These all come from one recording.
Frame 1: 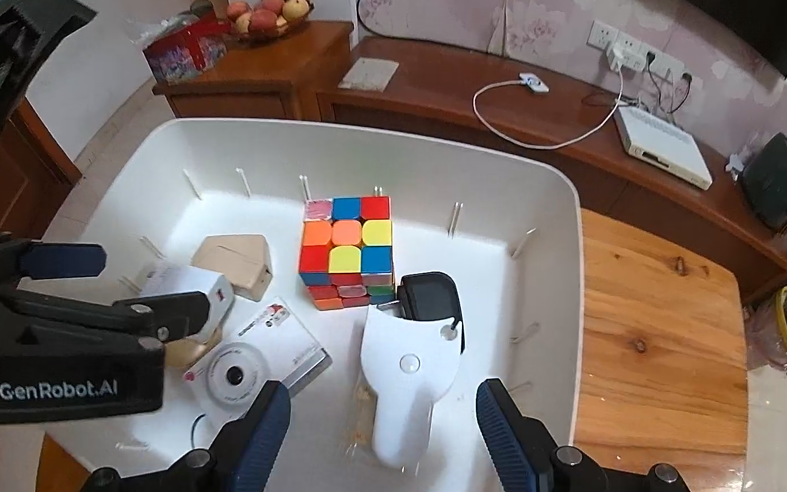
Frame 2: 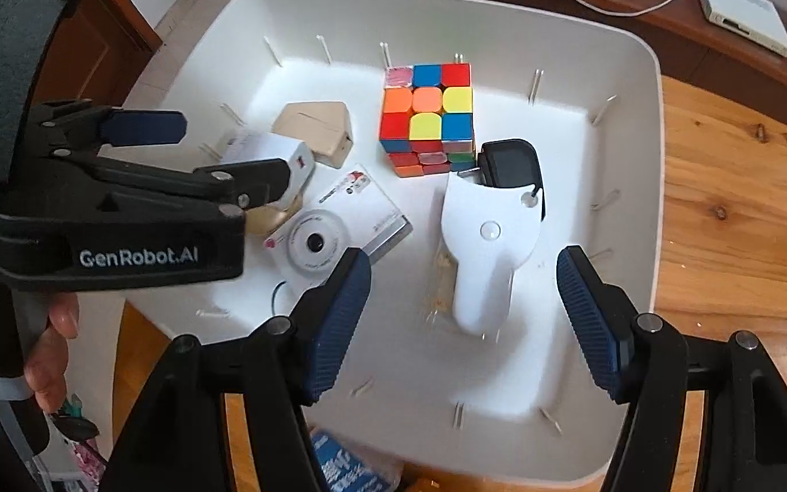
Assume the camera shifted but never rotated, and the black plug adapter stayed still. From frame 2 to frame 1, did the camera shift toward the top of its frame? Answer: yes
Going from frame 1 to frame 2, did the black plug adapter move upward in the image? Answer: yes
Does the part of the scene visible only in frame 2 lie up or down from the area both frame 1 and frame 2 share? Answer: down
